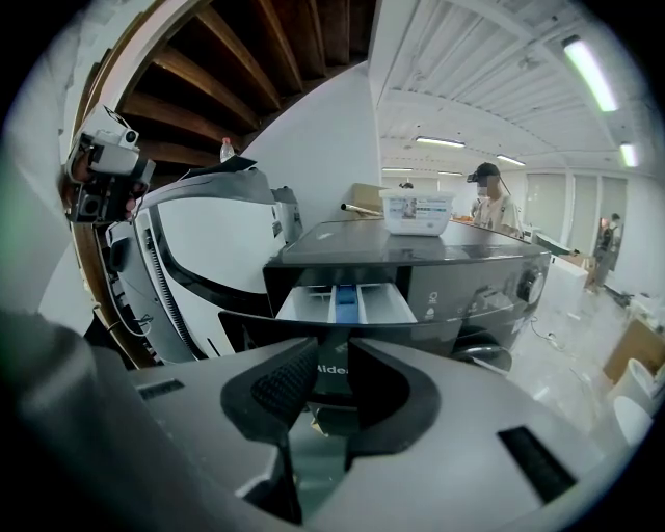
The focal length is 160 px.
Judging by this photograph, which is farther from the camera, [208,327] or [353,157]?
[353,157]

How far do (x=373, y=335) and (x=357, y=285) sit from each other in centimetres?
10.2

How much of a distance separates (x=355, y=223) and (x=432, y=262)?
400mm

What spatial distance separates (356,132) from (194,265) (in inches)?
65.41

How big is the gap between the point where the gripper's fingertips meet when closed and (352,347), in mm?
22

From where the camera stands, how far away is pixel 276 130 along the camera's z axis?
119.7cm

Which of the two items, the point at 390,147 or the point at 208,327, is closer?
the point at 208,327

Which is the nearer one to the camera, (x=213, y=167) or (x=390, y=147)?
(x=213, y=167)

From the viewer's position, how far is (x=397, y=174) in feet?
13.08

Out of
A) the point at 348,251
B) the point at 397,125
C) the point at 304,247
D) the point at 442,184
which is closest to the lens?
the point at 348,251

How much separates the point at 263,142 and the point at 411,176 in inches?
168.29

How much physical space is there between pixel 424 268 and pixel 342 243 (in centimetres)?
15.5

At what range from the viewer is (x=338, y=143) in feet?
4.22

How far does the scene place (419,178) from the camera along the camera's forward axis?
13.182 feet

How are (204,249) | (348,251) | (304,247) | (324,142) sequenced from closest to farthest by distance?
(348,251) → (304,247) → (204,249) → (324,142)

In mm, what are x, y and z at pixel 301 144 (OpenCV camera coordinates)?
(-308, -1125, 1275)

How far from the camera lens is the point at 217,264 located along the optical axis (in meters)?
0.36

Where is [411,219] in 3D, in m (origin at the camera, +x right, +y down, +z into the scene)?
(0.168, -0.092, 0.311)

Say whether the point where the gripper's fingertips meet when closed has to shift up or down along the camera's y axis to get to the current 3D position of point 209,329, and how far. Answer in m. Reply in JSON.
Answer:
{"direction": "down", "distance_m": 0.152}

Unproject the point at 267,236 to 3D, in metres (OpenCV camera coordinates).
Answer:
(-0.216, -0.085, 0.481)

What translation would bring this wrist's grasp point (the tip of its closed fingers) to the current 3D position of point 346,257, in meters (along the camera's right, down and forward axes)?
(0.025, -0.061, 0.114)

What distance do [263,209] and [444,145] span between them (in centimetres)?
457.6

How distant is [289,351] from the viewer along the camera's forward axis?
0.08 metres

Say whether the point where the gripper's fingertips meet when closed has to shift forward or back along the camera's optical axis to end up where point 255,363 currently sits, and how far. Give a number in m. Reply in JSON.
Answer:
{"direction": "back", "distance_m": 0.042}

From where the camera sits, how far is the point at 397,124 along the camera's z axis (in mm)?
2302

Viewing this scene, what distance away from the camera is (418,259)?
191 millimetres

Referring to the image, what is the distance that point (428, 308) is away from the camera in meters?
0.20
